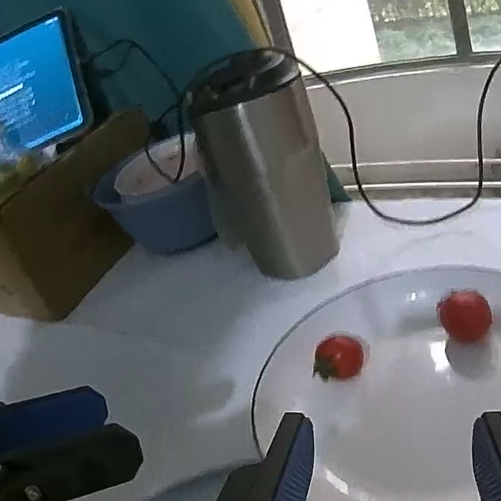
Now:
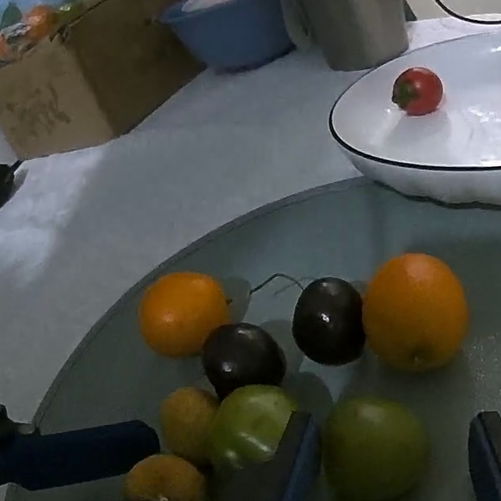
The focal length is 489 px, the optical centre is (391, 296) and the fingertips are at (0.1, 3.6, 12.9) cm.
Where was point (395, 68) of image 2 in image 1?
[316, 327]
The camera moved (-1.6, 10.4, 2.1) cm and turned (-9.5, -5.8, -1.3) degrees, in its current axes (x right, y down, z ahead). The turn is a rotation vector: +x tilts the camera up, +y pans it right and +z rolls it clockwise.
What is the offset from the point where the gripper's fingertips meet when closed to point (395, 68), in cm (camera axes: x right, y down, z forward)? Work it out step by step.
In image 1: (316, 327)
Lens distortion: too large to triangulate
Depth ≈ 27.3 cm
Right of the camera ≈ 0.2 cm
Down from the camera ≈ -13.8 cm
Offset = (right, down, depth) - fingertips = (0.2, -13.8, 27.3) - (0.1, 3.6, 12.9) = (0.1, -17.4, 14.4) cm
Between the fingers? no
